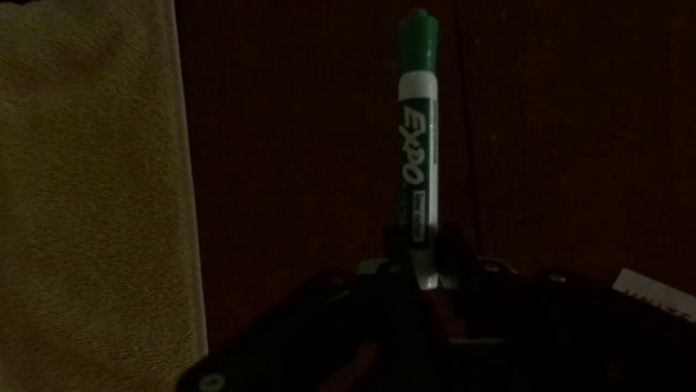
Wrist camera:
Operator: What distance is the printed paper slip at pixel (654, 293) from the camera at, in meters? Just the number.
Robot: 0.189
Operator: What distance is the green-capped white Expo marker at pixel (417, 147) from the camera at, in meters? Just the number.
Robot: 0.160
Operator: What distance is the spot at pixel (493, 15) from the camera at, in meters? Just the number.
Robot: 0.204
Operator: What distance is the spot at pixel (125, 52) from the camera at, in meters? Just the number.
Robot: 0.253
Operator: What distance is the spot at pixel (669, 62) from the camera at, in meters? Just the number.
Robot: 0.186
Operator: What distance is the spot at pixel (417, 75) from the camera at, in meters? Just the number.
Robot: 0.160
